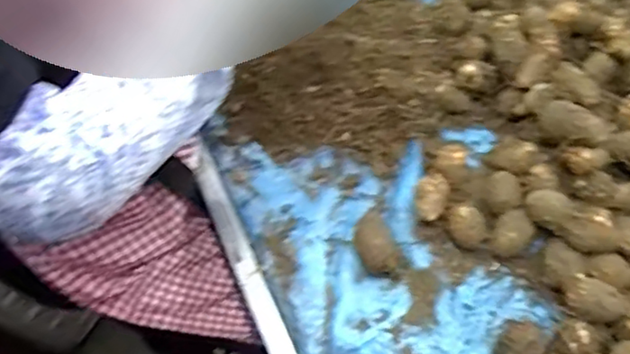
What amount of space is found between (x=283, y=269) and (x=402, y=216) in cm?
12.8

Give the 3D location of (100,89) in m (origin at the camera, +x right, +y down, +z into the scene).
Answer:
(-0.149, -0.062, 0.485)

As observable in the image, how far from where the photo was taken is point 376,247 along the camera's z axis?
0.576 meters

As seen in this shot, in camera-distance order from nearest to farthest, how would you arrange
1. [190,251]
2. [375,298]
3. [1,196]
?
1. [1,196]
2. [375,298]
3. [190,251]

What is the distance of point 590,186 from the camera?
573 millimetres

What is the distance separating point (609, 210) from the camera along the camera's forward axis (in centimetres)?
56.9

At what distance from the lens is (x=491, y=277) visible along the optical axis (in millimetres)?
587

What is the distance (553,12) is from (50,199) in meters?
0.520

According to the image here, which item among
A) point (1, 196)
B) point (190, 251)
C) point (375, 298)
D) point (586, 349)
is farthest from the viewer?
point (190, 251)

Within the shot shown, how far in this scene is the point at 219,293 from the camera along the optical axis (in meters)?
0.687

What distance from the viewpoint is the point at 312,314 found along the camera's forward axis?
1.947 feet

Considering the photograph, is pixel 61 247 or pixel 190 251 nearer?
pixel 61 247

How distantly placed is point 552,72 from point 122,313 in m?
0.513

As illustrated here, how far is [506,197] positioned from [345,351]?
21.4 centimetres

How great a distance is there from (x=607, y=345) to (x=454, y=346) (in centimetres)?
13.9

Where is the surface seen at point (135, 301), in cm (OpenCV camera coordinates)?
(-17.5, 12.6, 66.5)

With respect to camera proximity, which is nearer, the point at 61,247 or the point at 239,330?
the point at 61,247

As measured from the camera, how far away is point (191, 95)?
0.520m

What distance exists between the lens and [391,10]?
2.502 ft

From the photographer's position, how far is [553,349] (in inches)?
20.44

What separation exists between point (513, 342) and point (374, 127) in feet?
0.907

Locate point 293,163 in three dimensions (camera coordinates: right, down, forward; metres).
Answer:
(-0.020, -0.014, 0.681)

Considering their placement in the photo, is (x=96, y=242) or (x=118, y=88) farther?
(x=96, y=242)
